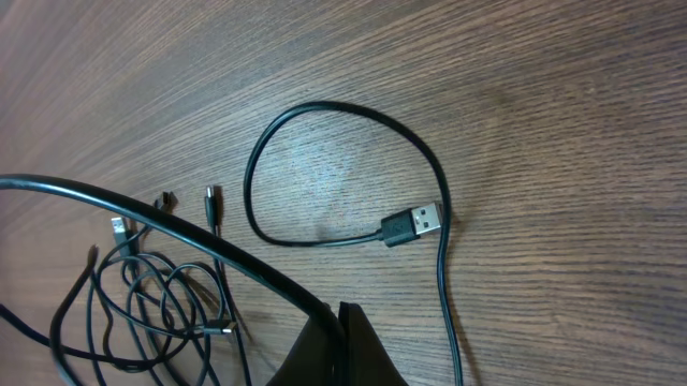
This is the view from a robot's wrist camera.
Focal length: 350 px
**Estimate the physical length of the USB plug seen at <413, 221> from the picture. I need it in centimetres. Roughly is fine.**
3 centimetres

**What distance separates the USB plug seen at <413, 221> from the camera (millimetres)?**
163 millimetres

